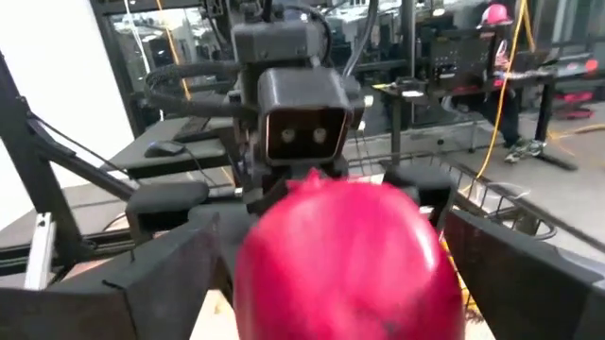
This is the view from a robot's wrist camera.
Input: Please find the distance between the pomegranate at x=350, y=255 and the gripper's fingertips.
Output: 1.9 cm.
